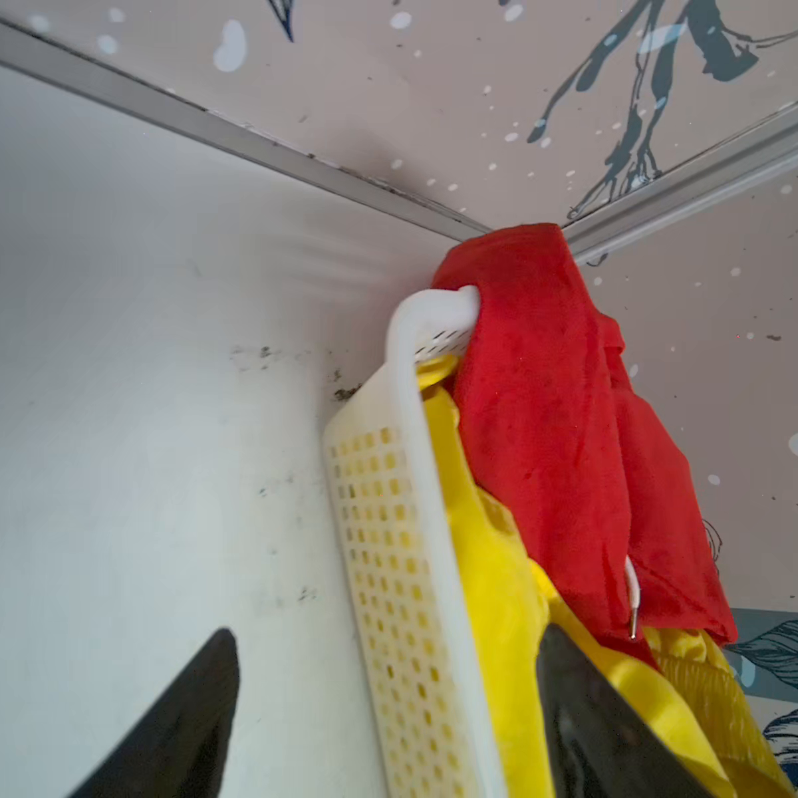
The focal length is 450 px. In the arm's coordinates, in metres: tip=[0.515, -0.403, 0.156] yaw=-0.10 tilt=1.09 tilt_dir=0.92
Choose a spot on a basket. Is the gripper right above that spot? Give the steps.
Basket: at (399, 484)
Going straight down, the gripper lands at: (143, 622)
Error right in the image ≈ 0.064 m
Error up in the image ≈ 0.050 m
Image right, in the arm's axes = (cos(yaw), sin(yaw)) = (cos(-0.10), sin(-0.10)) = (0.995, -0.100)
Image up, in the arm's axes = (-sin(yaw), cos(yaw)) = (0.100, 0.995)
Move = error right × image right + error up × image up = 0.064 × (0.995, -0.100) + 0.050 × (0.100, 0.995) = (0.069, 0.043) m
Goal = tip + move = (0.515, -0.403) + (0.069, 0.043) = (0.584, -0.360) m
Distance to move = √(0.069² + 0.043²) = 0.081 m
Lined up (within 0.02 m)? 0.081 ≥ 0.02, so no
